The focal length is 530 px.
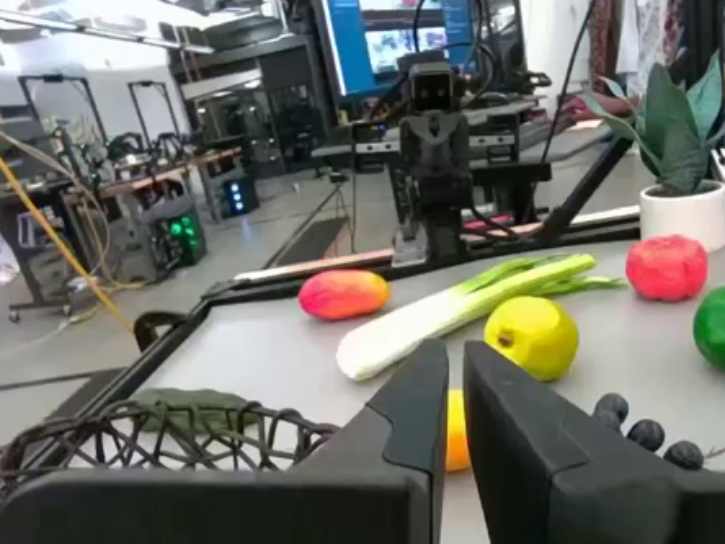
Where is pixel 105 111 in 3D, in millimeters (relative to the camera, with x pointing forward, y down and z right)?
(5453, -1591, -2545)

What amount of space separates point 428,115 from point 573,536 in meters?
0.555

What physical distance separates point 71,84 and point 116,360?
10.794ft

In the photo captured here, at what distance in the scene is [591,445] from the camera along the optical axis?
0.201 ft

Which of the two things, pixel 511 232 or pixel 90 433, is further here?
pixel 511 232

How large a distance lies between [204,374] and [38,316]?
4439 millimetres

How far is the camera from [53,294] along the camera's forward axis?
446.4 cm

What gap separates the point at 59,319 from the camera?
13.649ft

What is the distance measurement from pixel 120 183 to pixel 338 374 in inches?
188.42

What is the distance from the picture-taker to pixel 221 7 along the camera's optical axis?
5.735 m

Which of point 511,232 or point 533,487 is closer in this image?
point 533,487

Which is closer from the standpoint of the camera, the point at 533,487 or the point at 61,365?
the point at 533,487

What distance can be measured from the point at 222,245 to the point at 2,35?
2666mm

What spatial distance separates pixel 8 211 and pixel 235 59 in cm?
275.1

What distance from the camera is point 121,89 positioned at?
5.555 m

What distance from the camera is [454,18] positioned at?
5.659ft

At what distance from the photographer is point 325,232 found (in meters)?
4.681

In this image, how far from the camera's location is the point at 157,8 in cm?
556.2

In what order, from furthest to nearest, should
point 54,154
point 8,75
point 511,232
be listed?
point 8,75
point 54,154
point 511,232

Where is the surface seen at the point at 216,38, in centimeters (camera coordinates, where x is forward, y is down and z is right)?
(579.6, -249.9, -155.1)

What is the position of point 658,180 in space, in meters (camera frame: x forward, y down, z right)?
(0.634, -0.114, 0.371)

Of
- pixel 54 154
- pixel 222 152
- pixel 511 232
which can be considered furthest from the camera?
pixel 222 152

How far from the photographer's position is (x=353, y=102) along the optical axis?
4.665 ft
